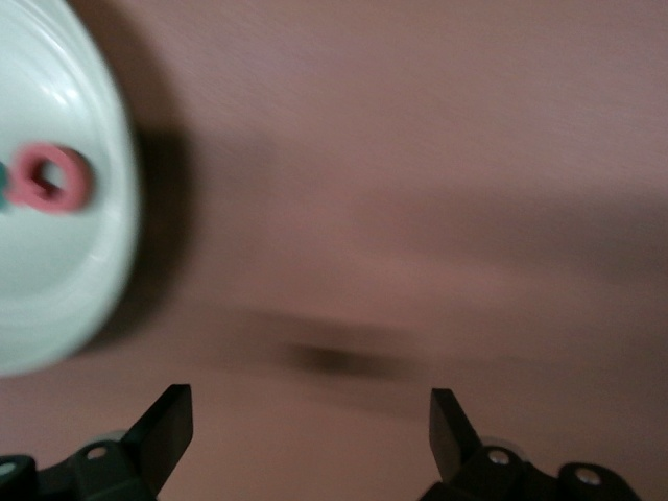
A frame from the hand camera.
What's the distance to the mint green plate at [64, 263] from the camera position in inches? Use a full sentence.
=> Looking through the camera, the mint green plate at [64, 263] is about 7.7 in away.
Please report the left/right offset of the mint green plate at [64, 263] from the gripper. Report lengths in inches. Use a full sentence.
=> The lateral shift required before the jaws line up with the mint green plate at [64, 263] is 4.8 in left.
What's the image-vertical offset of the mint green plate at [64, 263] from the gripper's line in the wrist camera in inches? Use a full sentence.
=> In the gripper's frame, the mint green plate at [64, 263] sits relative to its pointing line, up or down, at 2.2 in up.
